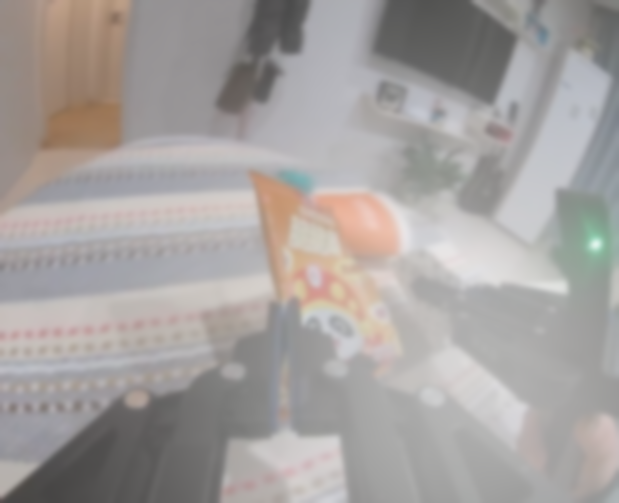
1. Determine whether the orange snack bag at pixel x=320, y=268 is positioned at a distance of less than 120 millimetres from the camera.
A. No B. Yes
A
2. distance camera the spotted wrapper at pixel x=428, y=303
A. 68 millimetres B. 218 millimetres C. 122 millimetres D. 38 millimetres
B
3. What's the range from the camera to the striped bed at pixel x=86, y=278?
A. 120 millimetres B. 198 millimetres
B
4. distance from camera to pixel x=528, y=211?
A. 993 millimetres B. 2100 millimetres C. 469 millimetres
B
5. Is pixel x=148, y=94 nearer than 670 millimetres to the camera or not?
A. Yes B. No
B
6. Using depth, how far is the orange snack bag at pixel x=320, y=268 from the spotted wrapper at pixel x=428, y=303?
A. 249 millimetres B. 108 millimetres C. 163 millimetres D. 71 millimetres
B
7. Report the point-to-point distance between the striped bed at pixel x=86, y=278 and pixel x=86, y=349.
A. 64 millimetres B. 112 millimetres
A
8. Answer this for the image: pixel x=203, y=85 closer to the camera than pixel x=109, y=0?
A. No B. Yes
B
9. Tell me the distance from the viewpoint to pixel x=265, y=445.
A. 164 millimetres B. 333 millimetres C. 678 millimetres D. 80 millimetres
A
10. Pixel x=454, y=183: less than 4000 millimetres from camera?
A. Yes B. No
A
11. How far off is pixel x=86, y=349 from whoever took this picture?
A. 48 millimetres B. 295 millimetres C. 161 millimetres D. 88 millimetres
C
